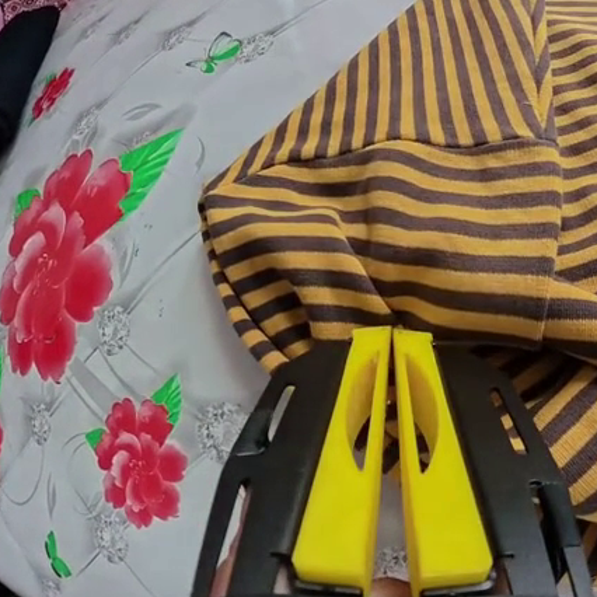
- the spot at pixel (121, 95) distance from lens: 31.5 cm
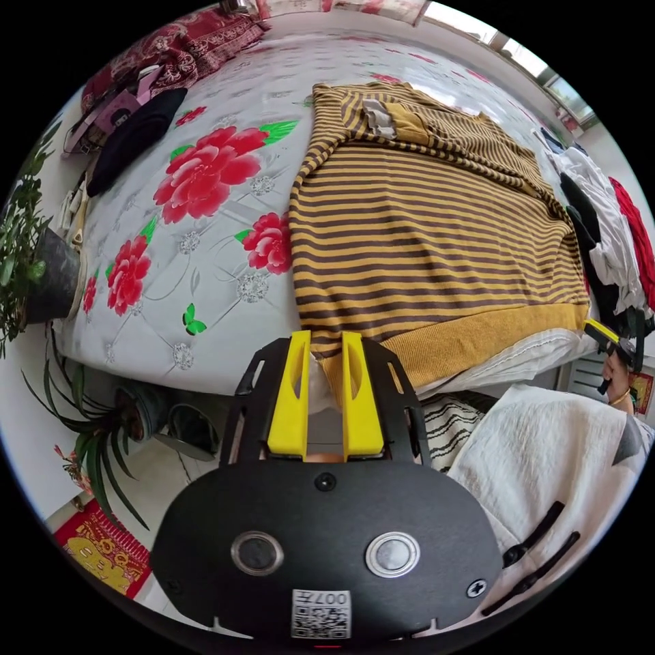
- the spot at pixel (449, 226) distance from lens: 17.4 cm
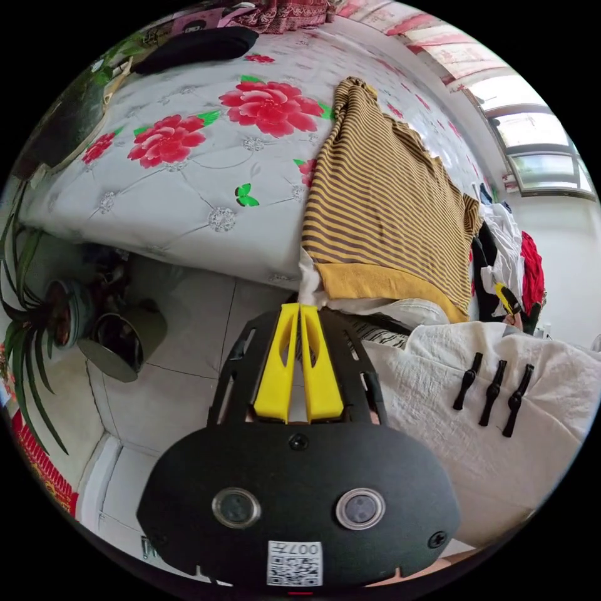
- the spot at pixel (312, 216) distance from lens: 20.5 cm
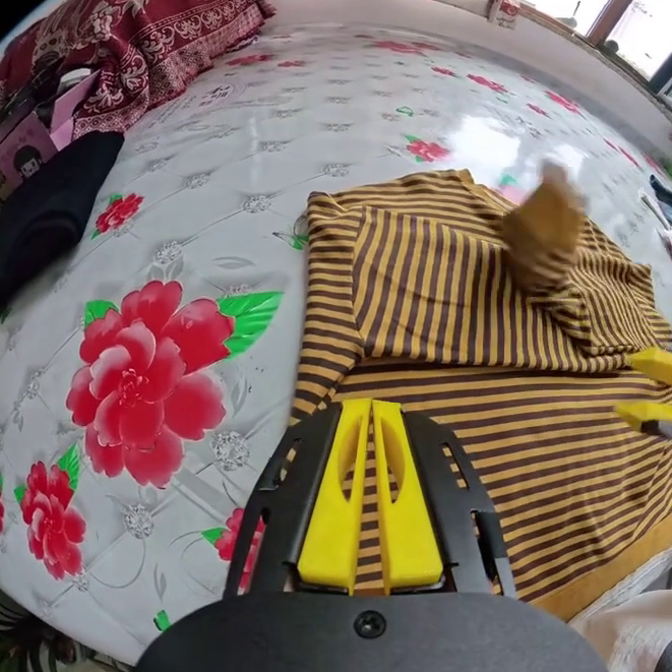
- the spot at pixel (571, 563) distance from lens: 13.9 cm
